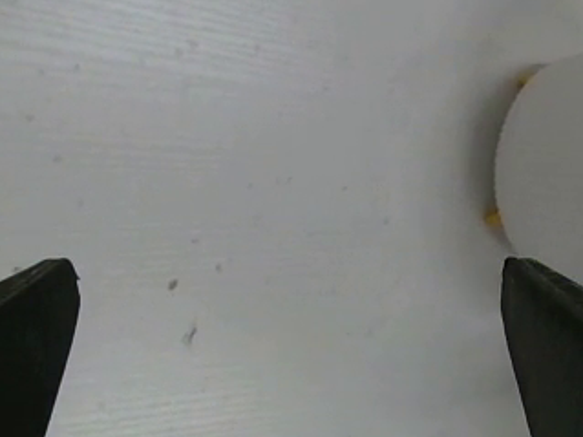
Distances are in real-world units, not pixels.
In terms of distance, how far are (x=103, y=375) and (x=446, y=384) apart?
21.7cm

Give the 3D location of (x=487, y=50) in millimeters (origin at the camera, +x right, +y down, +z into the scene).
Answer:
(119, -102, 429)

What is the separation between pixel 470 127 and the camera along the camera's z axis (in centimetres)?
42.8

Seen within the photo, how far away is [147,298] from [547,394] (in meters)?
0.236

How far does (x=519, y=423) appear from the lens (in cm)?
48.1

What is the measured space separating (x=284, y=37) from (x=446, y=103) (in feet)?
0.380

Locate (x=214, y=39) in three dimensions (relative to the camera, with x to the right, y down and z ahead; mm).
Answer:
(-36, -84, 334)

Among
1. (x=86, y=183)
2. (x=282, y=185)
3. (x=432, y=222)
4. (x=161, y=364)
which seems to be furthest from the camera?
(x=432, y=222)

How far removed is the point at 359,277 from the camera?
0.395 metres

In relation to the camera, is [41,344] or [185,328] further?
[185,328]

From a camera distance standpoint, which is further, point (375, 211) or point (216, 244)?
point (375, 211)

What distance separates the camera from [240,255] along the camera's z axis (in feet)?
1.163

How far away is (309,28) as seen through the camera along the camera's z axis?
0.360 metres

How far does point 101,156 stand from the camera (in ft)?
1.024

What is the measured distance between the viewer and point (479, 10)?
0.421m

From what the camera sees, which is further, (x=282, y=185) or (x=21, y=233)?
(x=282, y=185)

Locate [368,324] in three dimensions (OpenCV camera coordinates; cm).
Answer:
(4.3, 5.9, 40.2)

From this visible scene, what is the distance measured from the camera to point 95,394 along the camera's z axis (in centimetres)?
32.3

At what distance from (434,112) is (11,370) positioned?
32.8 centimetres

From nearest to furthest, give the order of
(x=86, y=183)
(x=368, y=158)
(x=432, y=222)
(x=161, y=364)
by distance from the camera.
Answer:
(x=86, y=183) < (x=161, y=364) < (x=368, y=158) < (x=432, y=222)

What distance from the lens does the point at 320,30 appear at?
36.4cm

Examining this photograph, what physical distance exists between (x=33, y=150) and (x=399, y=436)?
26.3 cm

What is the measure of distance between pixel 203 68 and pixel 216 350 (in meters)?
0.135
